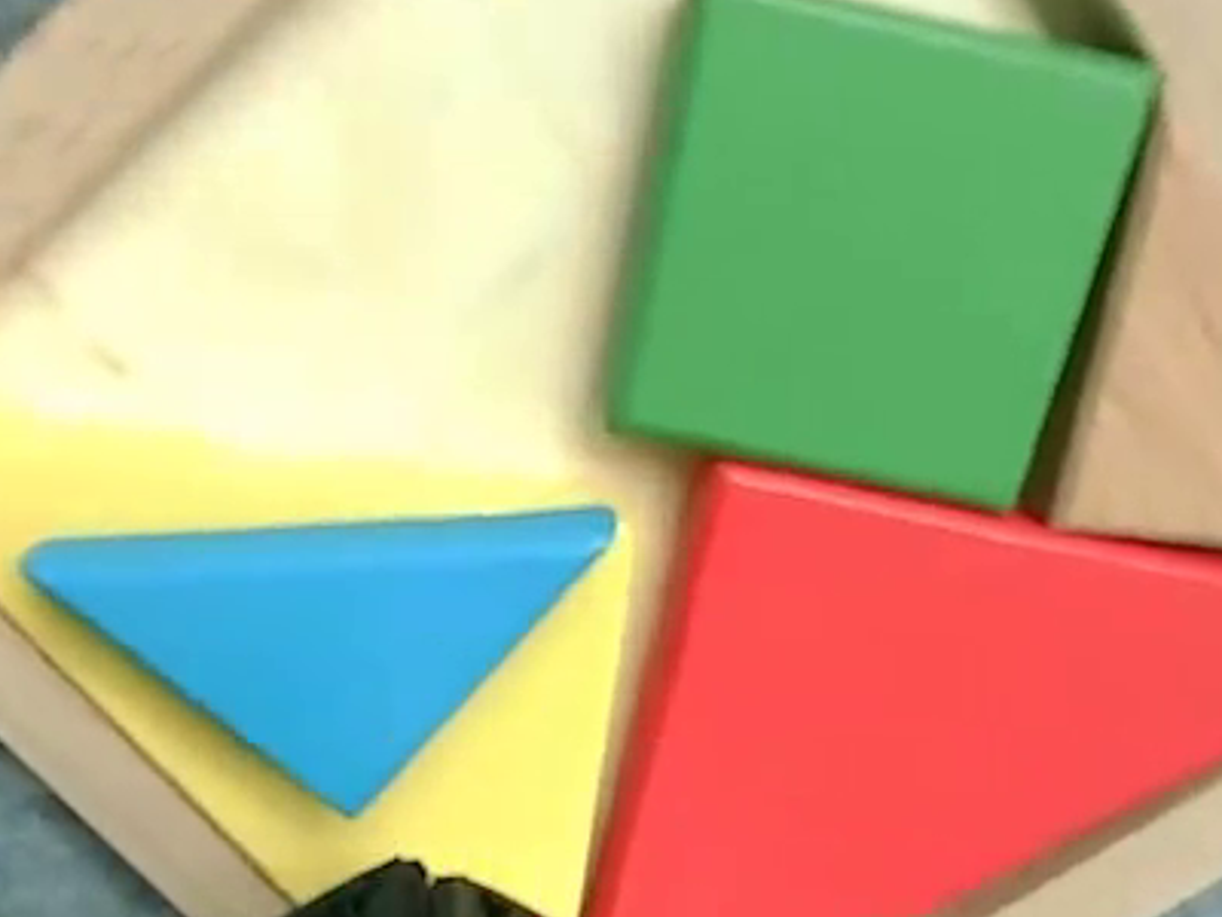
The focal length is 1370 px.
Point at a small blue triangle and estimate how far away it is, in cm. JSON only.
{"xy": [325, 631], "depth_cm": 11.4}
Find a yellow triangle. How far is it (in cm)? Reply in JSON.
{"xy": [523, 753], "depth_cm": 12.4}
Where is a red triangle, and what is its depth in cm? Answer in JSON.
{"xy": [951, 707], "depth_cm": 12.1}
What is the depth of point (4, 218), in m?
0.11
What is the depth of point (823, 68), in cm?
10.1
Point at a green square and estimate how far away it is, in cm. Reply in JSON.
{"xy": [875, 233], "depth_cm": 10.5}
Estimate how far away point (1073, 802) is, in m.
0.12
